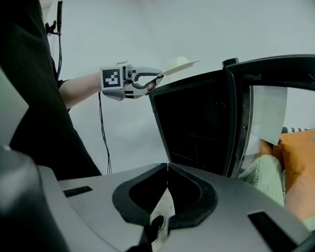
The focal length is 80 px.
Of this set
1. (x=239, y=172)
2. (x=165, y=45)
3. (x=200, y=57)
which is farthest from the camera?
(x=165, y=45)

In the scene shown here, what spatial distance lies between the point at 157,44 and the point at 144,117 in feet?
2.71

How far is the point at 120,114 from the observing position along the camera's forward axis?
0.67m

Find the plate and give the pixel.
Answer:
(178, 66)

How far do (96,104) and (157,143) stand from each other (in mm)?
647

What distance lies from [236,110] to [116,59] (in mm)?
872

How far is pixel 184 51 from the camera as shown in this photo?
583mm

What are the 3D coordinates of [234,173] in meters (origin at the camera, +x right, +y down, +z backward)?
(0.226, 0.148, -0.178)

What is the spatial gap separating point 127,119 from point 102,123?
0.20 meters

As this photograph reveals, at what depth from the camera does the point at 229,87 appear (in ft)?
0.39

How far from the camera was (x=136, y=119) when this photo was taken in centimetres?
74.4

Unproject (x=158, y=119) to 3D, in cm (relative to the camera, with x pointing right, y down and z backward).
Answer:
(0.4, -3.3, -43.7)

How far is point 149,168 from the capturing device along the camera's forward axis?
3.58 inches

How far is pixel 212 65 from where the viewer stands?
0.48 metres

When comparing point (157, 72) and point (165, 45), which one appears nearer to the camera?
point (157, 72)

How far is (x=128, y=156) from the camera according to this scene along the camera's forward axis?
2.367 feet

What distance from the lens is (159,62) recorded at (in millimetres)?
781

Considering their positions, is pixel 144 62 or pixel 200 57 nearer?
pixel 200 57
